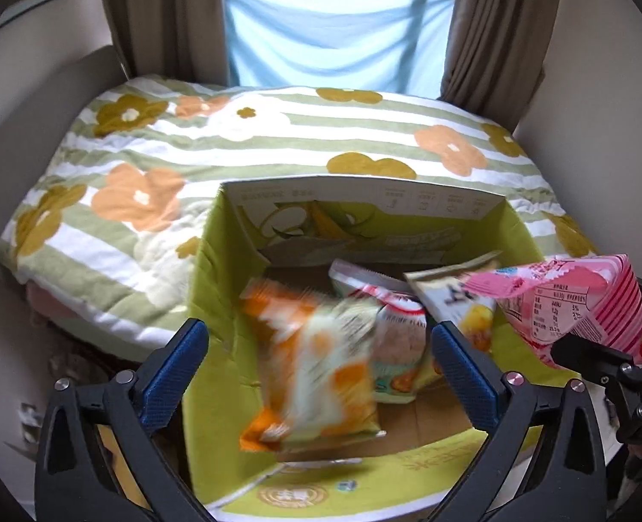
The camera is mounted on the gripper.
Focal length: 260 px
what is distance of point (430, 173) to the camera
=> 72.3 centimeters
What's the depth to the green cardboard box at (218, 309)?
=> 19.4 centimeters
